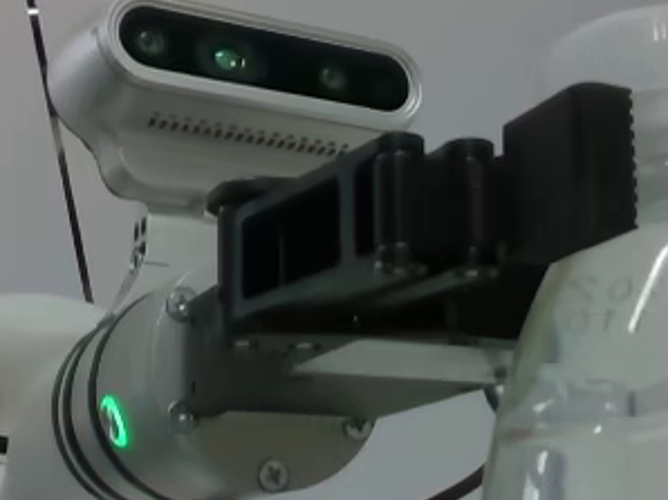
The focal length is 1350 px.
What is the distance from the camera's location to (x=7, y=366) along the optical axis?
37.2cm

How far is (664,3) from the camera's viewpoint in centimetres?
81.6

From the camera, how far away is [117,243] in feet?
2.497

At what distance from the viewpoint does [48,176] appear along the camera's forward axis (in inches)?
29.64

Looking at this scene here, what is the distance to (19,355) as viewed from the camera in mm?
373

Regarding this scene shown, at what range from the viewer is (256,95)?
283 millimetres

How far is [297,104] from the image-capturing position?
289mm
